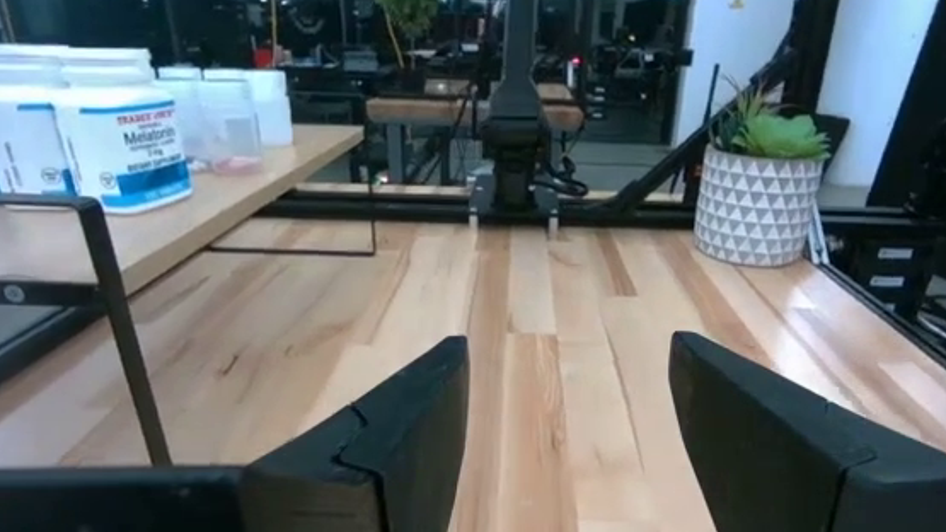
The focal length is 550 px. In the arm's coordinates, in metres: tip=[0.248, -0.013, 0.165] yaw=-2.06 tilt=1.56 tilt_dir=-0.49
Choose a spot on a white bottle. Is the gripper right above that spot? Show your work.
White bottle: at (115, 111)
Where the gripper would land: below the image
Error right in the image ≈ -0.215 m
Error up in the image ≈ 0.189 m
Image right, in the arm's axes = (cos(yaw), sin(yaw)) = (cos(-2.06), sin(-2.06)) = (-0.470, -0.883)
Image up, in the arm's axes = (-sin(yaw), cos(yaw)) = (0.883, -0.470)
Move = error right × image right + error up × image up = -0.215 × (-0.470, -0.883) + 0.189 × (0.883, -0.470) = (0.268, 0.101) m
Target = tip + move = (0.248, -0.013) + (0.268, 0.101) = (0.516, 0.088) m
Length of the move = √(0.268² + 0.101²) = 0.286 m
Lined up (within 0.02 m)? 0.286 ≥ 0.02, so no
